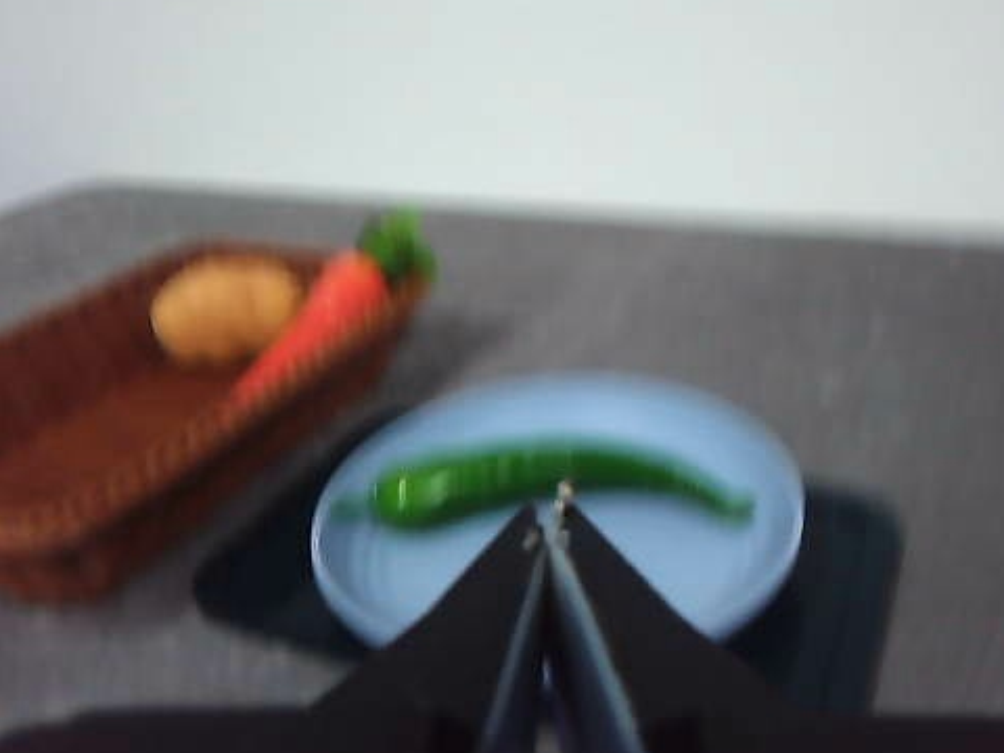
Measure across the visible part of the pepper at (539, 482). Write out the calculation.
Real span ≈ 14.8 cm
Edge pixels: (372, 488), (707, 477)
Span in pixels = √((707 − 372)² + (488 − 477)²) = 335 px
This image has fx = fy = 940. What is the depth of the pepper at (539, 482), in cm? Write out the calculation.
Depth = focal length × real span ÷ span in pixels = 940 × 14.8 ÷ 335 = 41.5 cm
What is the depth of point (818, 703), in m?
0.320
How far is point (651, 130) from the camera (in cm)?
77.6
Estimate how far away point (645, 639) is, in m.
0.091
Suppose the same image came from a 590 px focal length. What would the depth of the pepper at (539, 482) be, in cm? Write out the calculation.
Depth = focal length × real span ÷ span in pixels = 590 × 14.8 ÷ 335 = 26.1 cm
